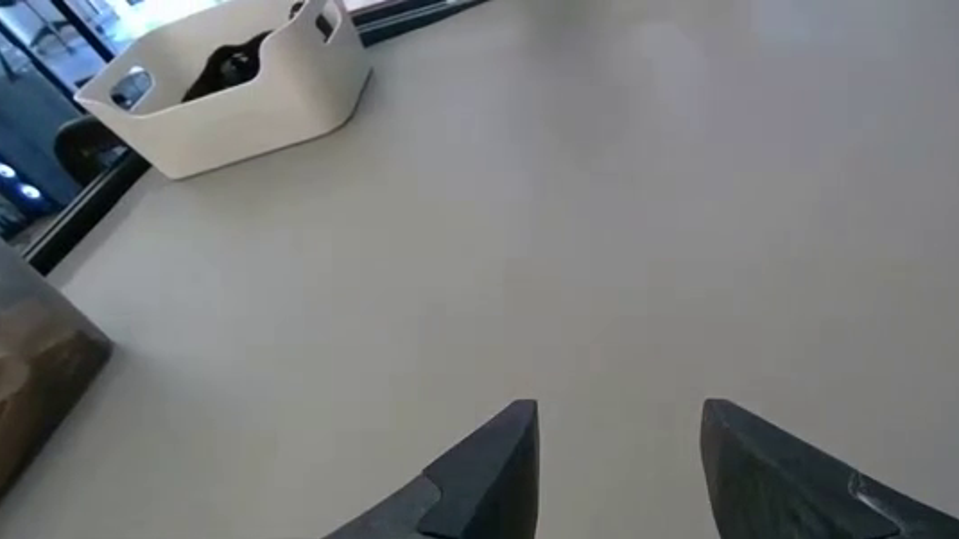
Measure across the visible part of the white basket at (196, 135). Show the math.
Real span ≈ 20.3 cm
Edges: (103, 121), (358, 42)
Span in pixels = √((358 − 103)² + (121 − 42)²) = 267 px
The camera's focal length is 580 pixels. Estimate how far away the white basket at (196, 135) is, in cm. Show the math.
Depth = focal length × real span / span in pixels = 580 × 20.3 / 267 = 44.1 cm
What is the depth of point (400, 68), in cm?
50.1
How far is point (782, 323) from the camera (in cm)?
22.6
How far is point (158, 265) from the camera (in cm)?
40.1
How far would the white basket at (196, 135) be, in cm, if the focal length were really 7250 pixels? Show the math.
Depth = focal length × real span / span in pixels = 7250 × 20.3 / 267 = 551.2 cm
